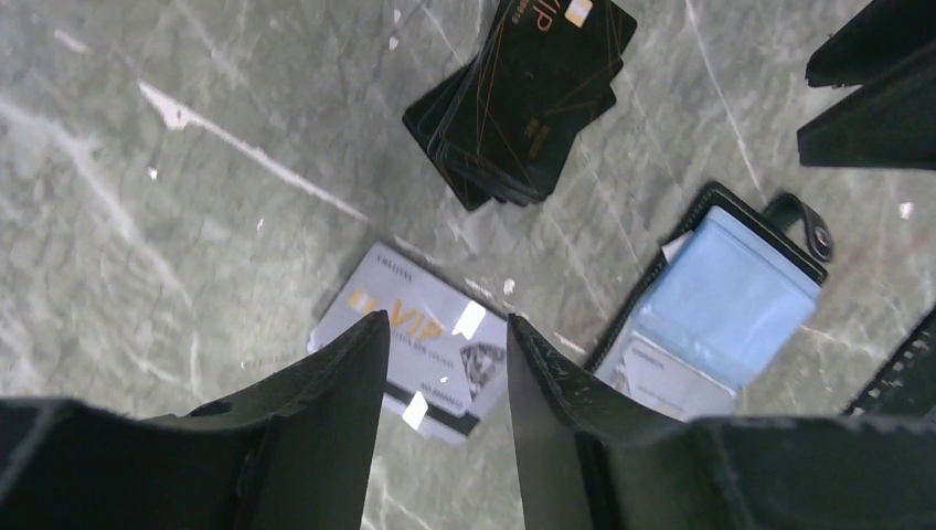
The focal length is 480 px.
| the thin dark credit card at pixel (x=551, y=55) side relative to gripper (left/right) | right |
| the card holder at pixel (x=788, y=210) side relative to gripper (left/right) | right |
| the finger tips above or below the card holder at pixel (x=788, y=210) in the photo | below |
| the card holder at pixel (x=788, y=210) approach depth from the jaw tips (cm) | 10.8 |
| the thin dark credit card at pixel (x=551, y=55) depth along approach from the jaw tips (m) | 0.118 |
